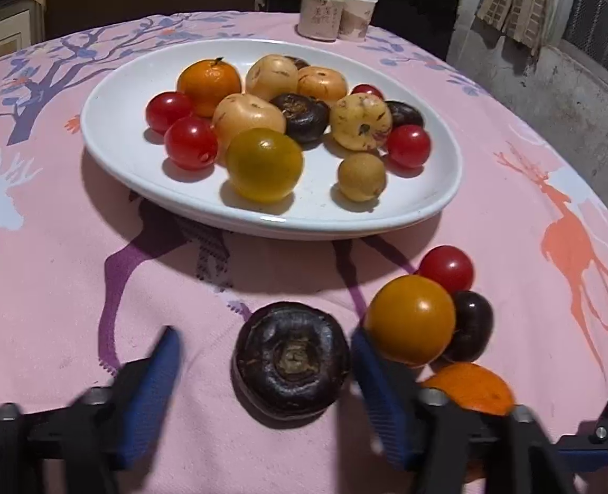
How far is pixel (x=29, y=422) located from pixel (x=489, y=401)? Report lengths in millimeters. No need to be exact.

~137mm

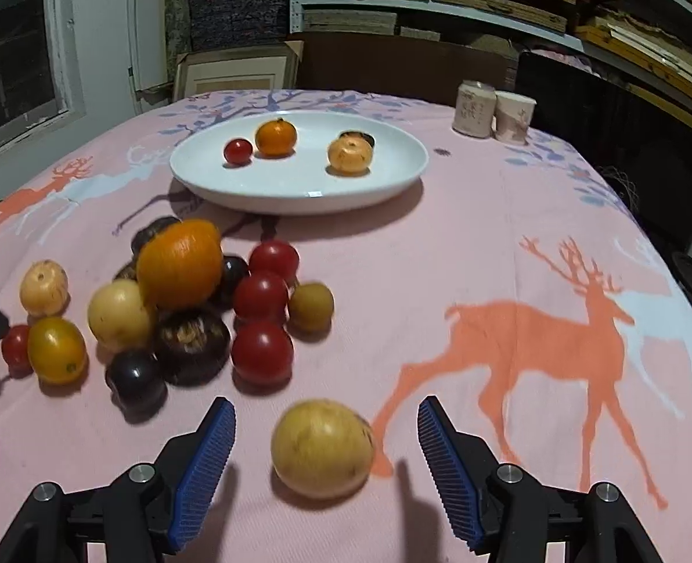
How far is pixel (x=366, y=37) located from pixel (x=173, y=470)? Report lengths in millimeters. No need to be exact.

~1536mm

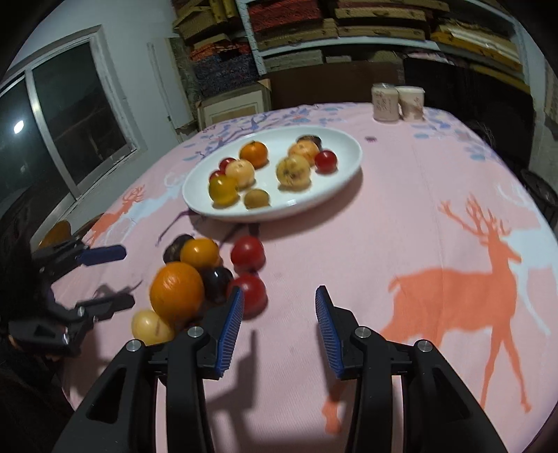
How far is pixel (x=449, y=225) located from pixel (x=221, y=134)? Report lengths in millimeters. No need to be exact.

~608mm

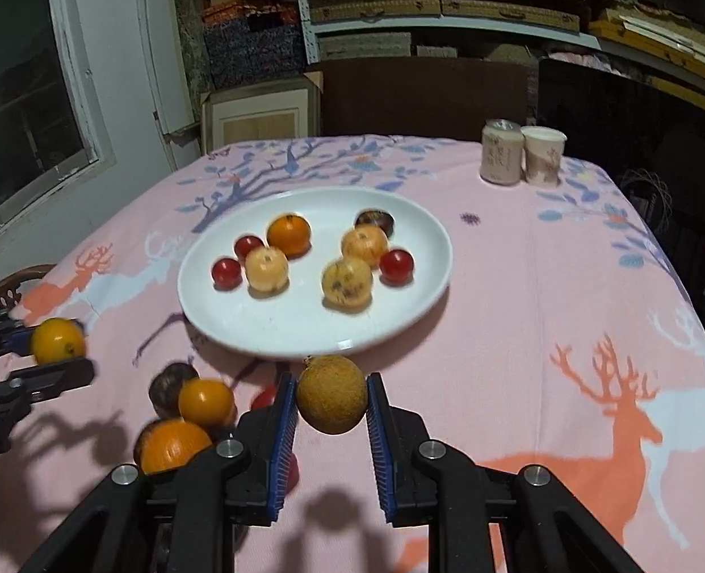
How far is pixel (x=82, y=114) located from pixel (x=258, y=450)? Report lengths in millimeters. No need to be exact.

~1649mm

